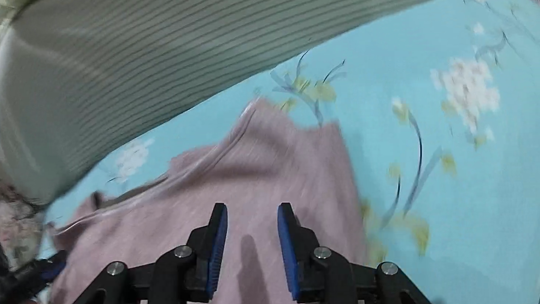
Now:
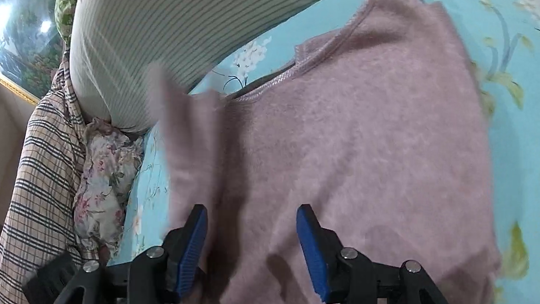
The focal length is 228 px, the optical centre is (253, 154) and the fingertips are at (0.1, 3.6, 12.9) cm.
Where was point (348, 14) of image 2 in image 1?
[225, 129]
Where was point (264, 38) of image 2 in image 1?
[147, 137]
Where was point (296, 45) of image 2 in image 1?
[172, 157]
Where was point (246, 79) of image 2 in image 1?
[125, 184]
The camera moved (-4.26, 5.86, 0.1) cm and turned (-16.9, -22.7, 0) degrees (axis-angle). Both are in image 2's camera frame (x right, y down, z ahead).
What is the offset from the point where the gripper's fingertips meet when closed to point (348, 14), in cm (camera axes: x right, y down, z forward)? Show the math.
In image 1: (225, 129)
Lens distortion: too large to triangulate
Depth by eye ≈ 20.1 cm
Right of the camera ≈ 10.5 cm
Down from the camera ≈ -15.5 cm
Offset = (right, down, depth) - fingertips = (10.5, -15.5, 20.1) - (0.1, 3.6, 12.9) = (10.4, -19.1, 7.2) cm
Between the fingers? no
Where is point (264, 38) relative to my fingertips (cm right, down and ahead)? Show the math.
In image 1: (147, 137)
Lens distortion: too large to triangulate
Depth by eye ≈ 30.2 cm
Right of the camera ≈ 1.6 cm
Down from the camera ≈ -17.0 cm
Offset = (right, down, depth) - fingertips = (1.6, -17.0, 30.2) - (0.1, 3.6, 12.9) = (1.5, -20.6, 17.3) cm
Between the fingers? no
